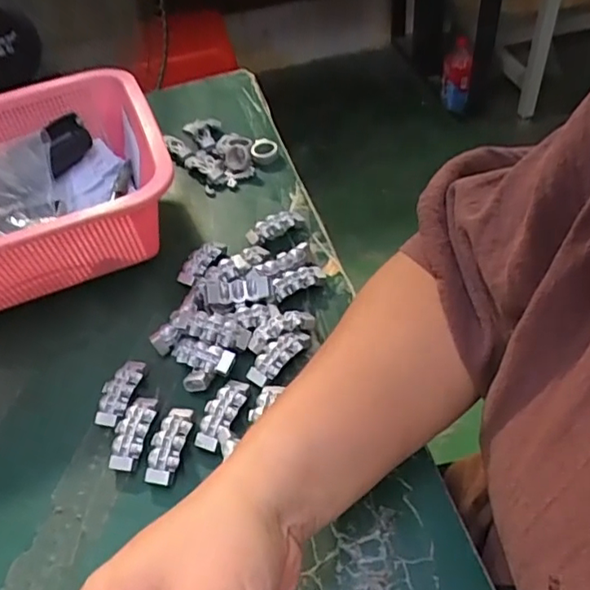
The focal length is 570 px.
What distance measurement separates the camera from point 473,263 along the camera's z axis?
0.302 meters

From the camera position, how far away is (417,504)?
0.308 m

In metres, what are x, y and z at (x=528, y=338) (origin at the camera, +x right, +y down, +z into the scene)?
(0.100, 0.019, 0.246)

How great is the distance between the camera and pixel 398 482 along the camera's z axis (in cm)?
31.6

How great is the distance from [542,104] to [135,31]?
1658mm

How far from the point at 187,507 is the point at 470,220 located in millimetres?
193

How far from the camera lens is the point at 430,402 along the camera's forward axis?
0.293 meters

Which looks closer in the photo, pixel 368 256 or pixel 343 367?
pixel 343 367

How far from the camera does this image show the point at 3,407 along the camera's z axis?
1.264 ft

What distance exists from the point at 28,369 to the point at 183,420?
0.447ft

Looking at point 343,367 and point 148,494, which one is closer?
point 343,367

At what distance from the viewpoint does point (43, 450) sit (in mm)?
357

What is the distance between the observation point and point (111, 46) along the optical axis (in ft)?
2.329

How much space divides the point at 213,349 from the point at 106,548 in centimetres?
12.9

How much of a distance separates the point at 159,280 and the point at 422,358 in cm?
24.3

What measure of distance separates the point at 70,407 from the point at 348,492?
20.7cm

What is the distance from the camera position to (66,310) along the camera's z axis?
0.433 m

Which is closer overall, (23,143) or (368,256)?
(23,143)

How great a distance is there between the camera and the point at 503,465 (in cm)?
26.7

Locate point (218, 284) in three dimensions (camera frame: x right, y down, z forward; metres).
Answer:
(-0.054, -0.007, 0.406)

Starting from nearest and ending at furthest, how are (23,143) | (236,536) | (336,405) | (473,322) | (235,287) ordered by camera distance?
(236,536) < (336,405) < (473,322) < (235,287) < (23,143)

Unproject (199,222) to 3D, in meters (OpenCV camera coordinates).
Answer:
(-0.083, -0.063, 0.495)

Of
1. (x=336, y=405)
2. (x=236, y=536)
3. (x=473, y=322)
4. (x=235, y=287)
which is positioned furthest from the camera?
(x=235, y=287)
